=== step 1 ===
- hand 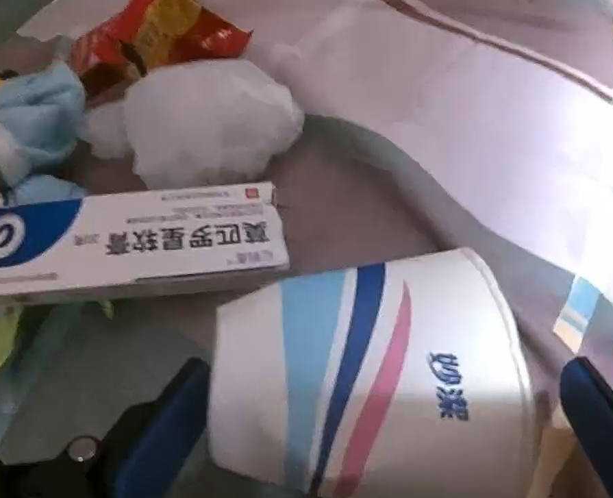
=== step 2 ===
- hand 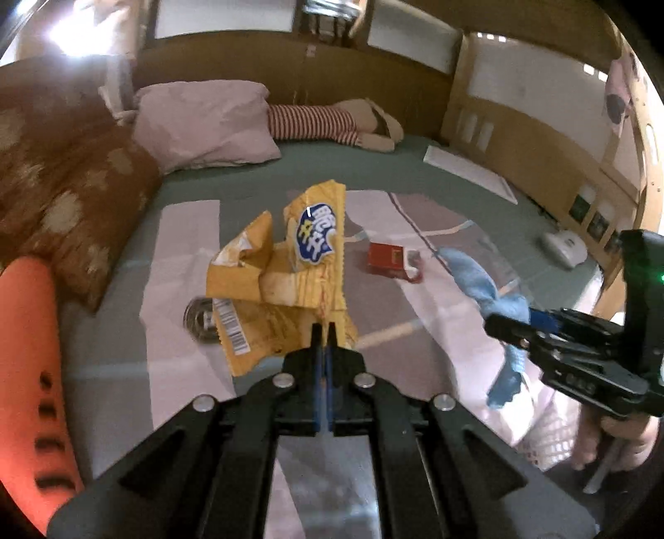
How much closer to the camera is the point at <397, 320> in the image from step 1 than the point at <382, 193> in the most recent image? 53.1 cm
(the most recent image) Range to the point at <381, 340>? 32.8 cm
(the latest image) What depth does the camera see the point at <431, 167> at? 94.5 cm
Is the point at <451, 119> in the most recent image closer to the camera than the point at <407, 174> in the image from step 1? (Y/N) N
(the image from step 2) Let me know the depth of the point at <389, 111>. 130.8 cm
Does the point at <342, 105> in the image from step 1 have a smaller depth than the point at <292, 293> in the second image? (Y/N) N
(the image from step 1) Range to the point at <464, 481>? 9.5 cm
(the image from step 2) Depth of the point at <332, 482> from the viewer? 18.7 cm
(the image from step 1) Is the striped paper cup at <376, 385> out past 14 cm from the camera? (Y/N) N
